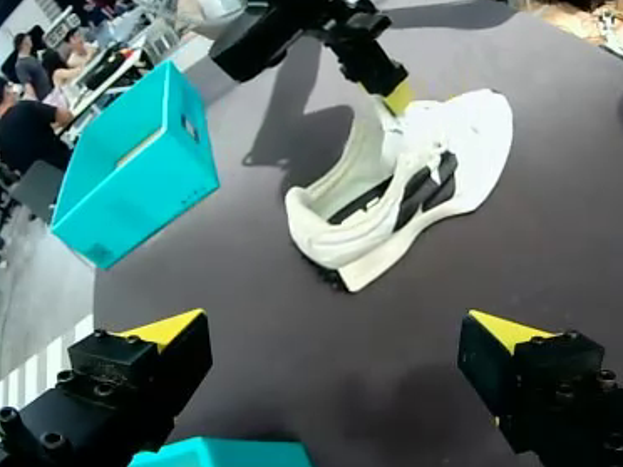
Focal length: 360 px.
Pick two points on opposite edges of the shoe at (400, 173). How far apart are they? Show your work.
Actual size ≈ 13.1 cm
Opposite edges: (362, 118), (435, 222)
Apparent size = √((435 − 362)² + (222 − 118)²) = 127 px
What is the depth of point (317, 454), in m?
0.263
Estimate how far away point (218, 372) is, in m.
0.355
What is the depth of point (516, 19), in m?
0.546
